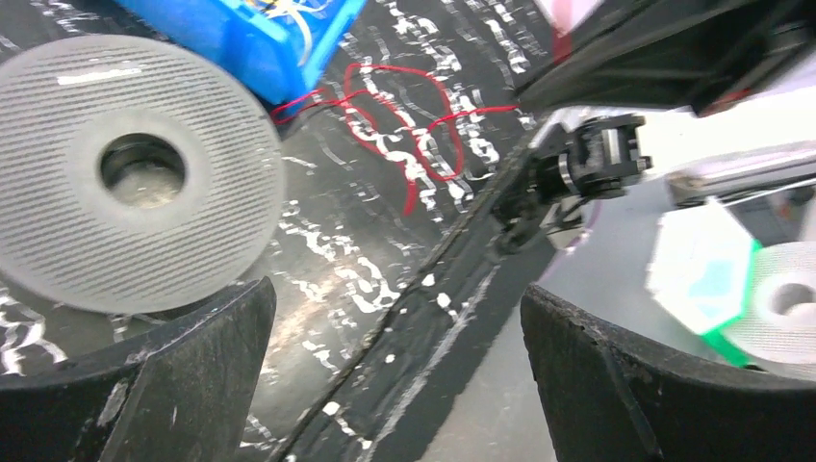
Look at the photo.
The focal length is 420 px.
<question>Swinging the camera left or right: which one points it more away from the blue bin seen at (253, 43)?
1. left
2. right</question>
<answer>2</answer>
<question>Which way should the grey spool seen at (142, 168) slide to reach the farther side edge of the photo, right or left?
1. right
2. left</question>
<answer>1</answer>
